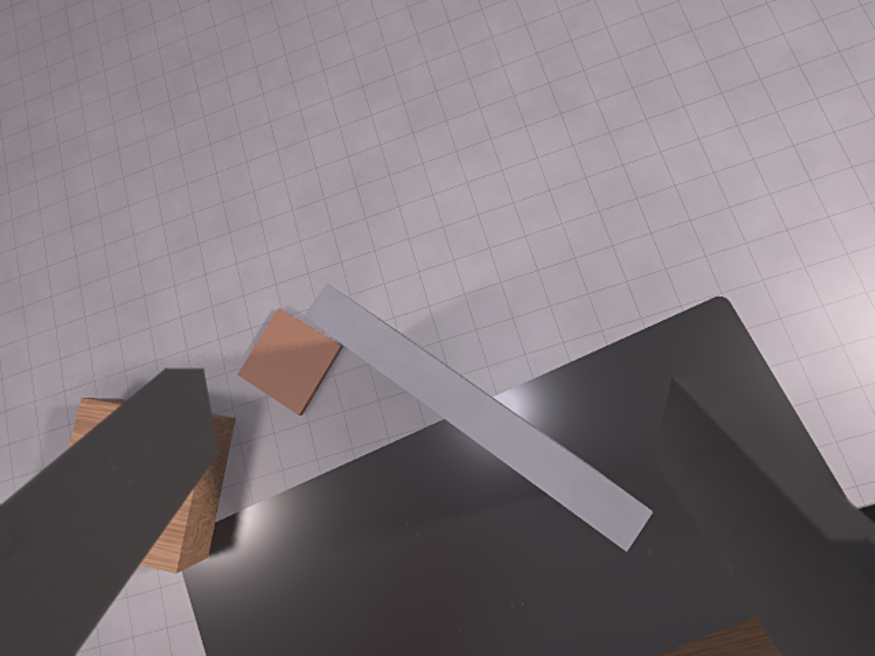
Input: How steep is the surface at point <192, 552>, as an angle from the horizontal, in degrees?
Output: approximately 90 deg
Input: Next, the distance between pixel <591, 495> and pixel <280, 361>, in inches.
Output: approximately 12.5 inches
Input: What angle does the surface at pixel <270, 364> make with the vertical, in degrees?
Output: approximately 90 deg
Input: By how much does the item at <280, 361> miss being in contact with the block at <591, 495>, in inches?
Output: approximately 1.7 inches
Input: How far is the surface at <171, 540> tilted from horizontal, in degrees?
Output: approximately 0 deg
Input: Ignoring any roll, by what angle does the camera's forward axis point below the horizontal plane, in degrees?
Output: approximately 77 deg
